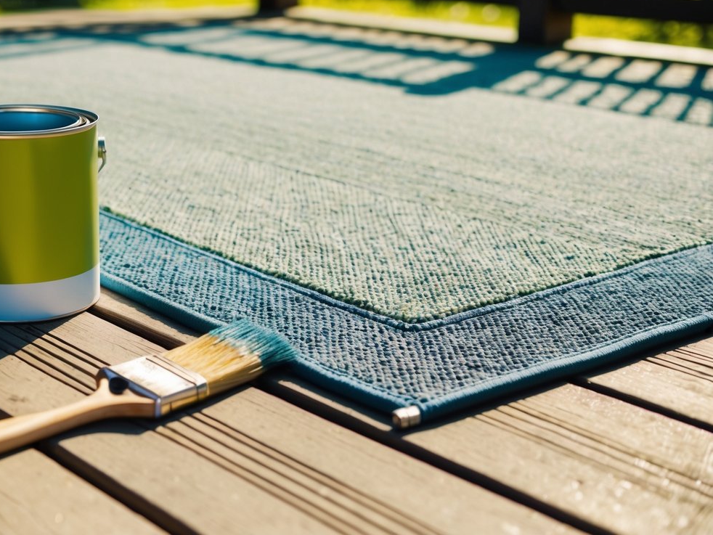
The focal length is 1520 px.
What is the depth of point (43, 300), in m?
0.980
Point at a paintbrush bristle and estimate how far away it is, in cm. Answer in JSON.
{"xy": [232, 353], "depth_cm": 91.1}
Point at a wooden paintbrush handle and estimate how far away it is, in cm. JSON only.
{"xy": [32, 427], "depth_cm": 82.7}
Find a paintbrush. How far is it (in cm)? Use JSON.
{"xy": [133, 390], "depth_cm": 86.9}
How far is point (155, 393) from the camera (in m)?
0.862
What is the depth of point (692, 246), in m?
1.152
